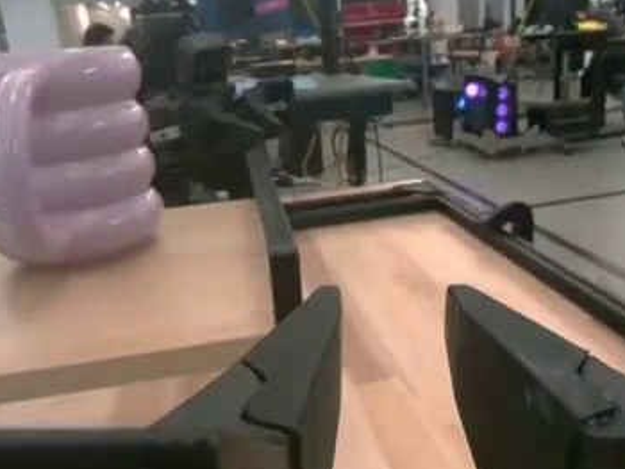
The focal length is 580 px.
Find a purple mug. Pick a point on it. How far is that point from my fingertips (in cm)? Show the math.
Where the fingertips would meet: pixel (393, 304), depth ~ 10.9 cm
Purple mug: pixel (58, 150), depth ~ 25.9 cm
Forward = object depth - fingertip depth = 25.9 - 10.9 = 15.0 cm
Right of the fingertips ~ -13.6 cm
Down from the fingertips ~ -4.4 cm
Distance = sqrt(forward**2 + right**2 + down**2) = sqrt(15.0**2 + (-13.6)**2 + (-4.4)**2) = 20.7 cm
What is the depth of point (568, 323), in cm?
49.1
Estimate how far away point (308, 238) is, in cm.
75.1
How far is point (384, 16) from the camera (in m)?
5.50
